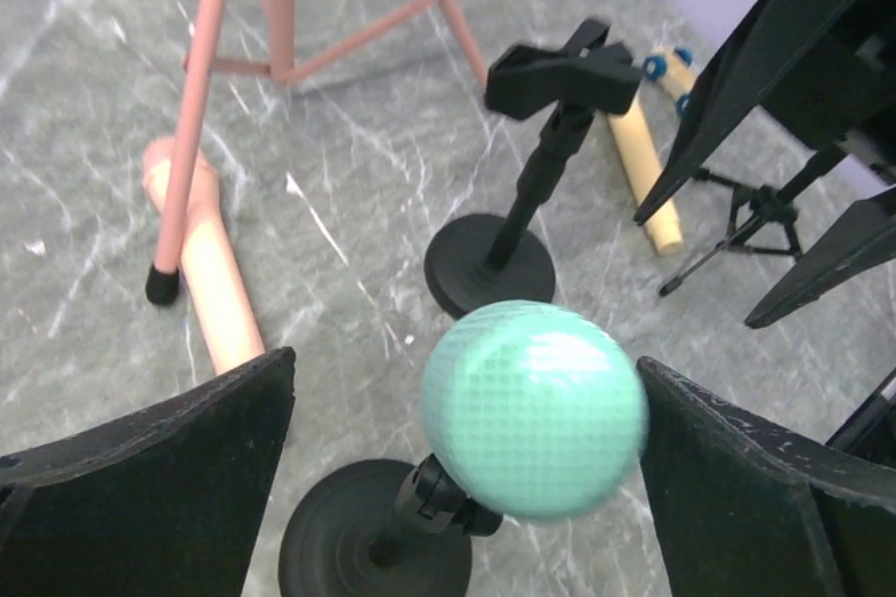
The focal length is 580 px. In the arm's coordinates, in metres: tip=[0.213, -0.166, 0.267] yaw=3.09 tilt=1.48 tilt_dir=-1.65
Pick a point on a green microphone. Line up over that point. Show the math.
Green microphone: pixel (534, 399)
Spot straight below the gripper: (360, 538)
Offset right in the picture ~ 0.007 m
Offset up in the picture ~ -0.022 m (measured in the arm's xy plane; from this camera angle, the point appears above the landing spot)
Picture right, in the arm's axes = (cos(yaw), sin(yaw)) = (cos(3.09), sin(3.09)) = (-0.999, 0.052)
Picture up, in the arm's axes = (-sin(yaw), cos(yaw)) = (-0.052, -0.999)
Move = offset right * picture right + offset up * picture up = 0.007 * (-0.999, 0.052) + (-0.022) * (-0.052, -0.999) = (-0.006, 0.022) m
Target = tip + move = (0.213, -0.166) + (-0.006, 0.022) = (0.207, -0.144) m
Distance to move = sqrt((-0.006)**2 + 0.022**2) = 0.023 m
Already lined up (within 0.02 m)? 0.023 >= 0.02, so no
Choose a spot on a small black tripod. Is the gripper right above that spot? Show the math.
Small black tripod: pixel (770, 200)
Spot straight below the gripper: (360, 538)
Offset right in the picture ~ 0.309 m
Offset up in the picture ~ 0.282 m
Picture right, in the arm's axes = (cos(yaw), sin(yaw)) = (cos(3.09), sin(3.09)) = (-0.999, 0.052)
Picture up, in the arm's axes = (-sin(yaw), cos(yaw)) = (-0.052, -0.999)
Move = offset right * picture right + offset up * picture up = 0.309 * (-0.999, 0.052) + 0.282 * (-0.052, -0.999) = (-0.323, -0.266) m
Target = tip + move = (0.213, -0.166) + (-0.323, -0.266) = (-0.110, -0.432) m
Distance to move = sqrt((-0.323)**2 + (-0.266)**2) = 0.418 m
Lined up (within 0.02 m)? 0.418 >= 0.02, so no
